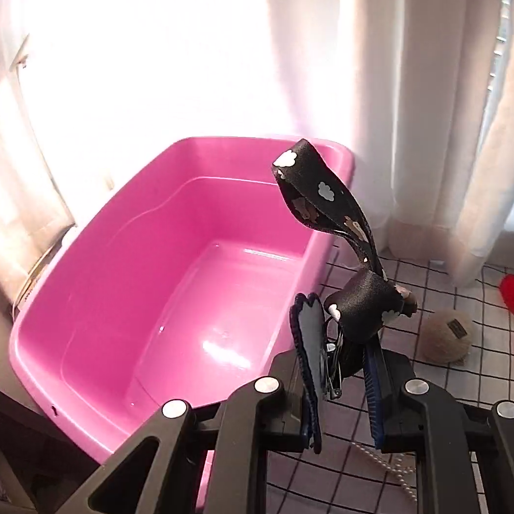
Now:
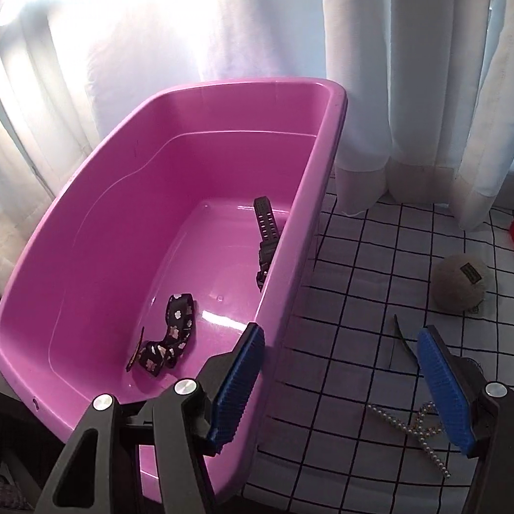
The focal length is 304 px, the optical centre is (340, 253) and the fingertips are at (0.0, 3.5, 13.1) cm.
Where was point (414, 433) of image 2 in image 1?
[392, 470]
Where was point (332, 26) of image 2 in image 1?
[345, 92]
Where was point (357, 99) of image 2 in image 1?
[363, 162]
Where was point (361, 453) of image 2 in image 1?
[343, 486]
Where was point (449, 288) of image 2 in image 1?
[436, 342]
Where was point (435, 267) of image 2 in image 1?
[425, 321]
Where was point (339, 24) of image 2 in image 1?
[351, 93]
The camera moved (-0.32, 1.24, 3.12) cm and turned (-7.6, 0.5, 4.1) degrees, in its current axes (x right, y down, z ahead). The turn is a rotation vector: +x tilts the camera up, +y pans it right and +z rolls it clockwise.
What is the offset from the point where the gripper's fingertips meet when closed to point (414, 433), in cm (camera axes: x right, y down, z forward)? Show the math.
Match in image 1: (392, 470)
Lens distortion: too large to triangulate
Estimated depth ≈ 25.3 cm
Right of the camera ≈ 7.2 cm
Down from the camera ≈ 17.6 cm
Offset = (right, down, depth) - fingertips = (7.2, 17.6, 25.3) - (0.0, 3.5, 13.1) = (7.2, 14.1, 12.2) cm
Between the fingers? no
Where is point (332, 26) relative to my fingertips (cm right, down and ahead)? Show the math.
Match in image 1: (345, 92)
Lens distortion: too large to triangulate
Estimated depth ≈ 22.3 cm
Right of the camera ≈ -0.8 cm
Down from the camera ≈ -21.1 cm
Offset = (right, down, depth) - fingertips = (-0.8, -21.1, 22.3) - (0.0, 3.5, 13.1) = (-0.8, -24.6, 9.2) cm
Between the fingers? no
